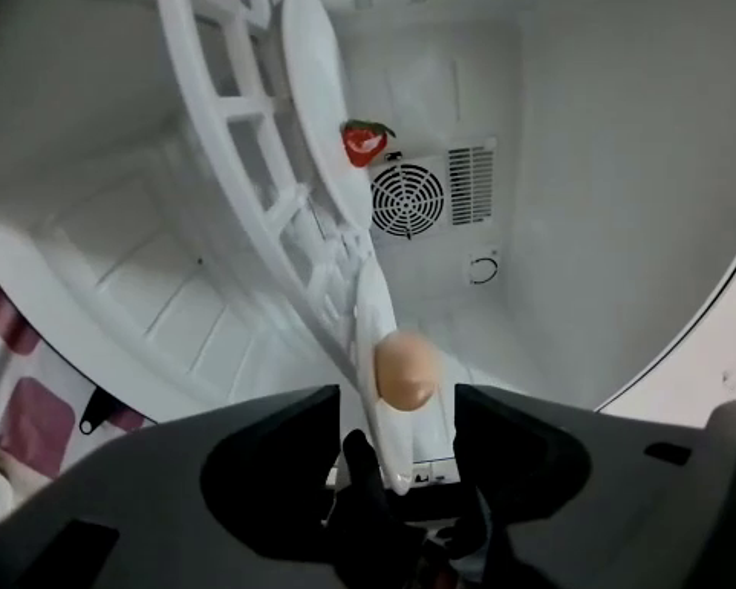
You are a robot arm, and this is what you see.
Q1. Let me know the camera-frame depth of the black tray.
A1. No black tray in view, so I can't say.

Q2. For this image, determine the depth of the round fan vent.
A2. 215 mm from the camera.

